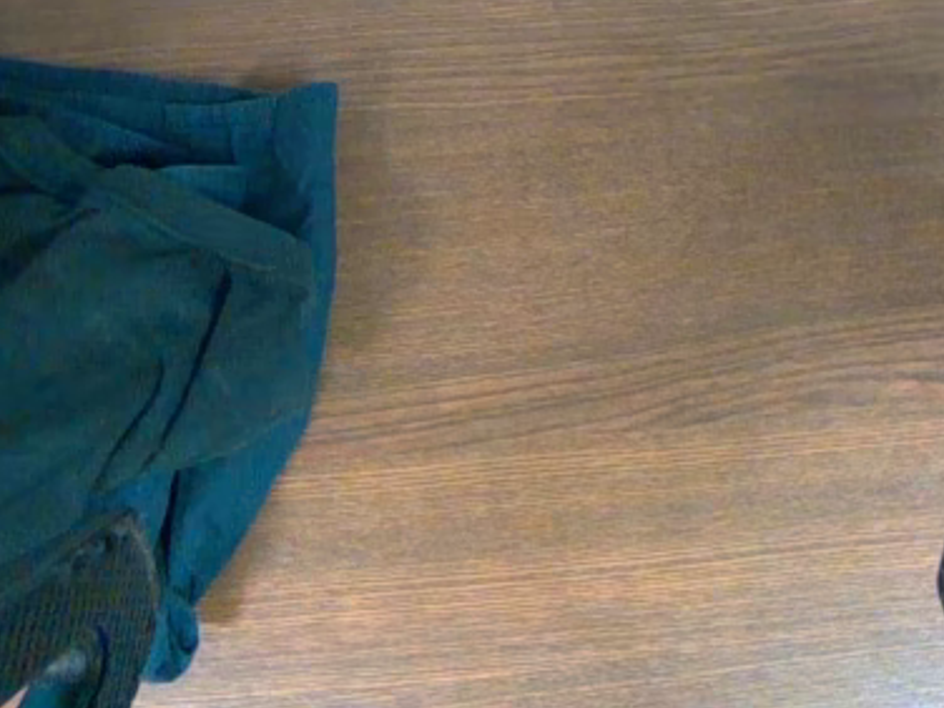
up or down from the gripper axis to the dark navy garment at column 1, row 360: down
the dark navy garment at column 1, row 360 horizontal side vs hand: left
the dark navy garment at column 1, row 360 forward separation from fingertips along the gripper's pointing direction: 7 inches
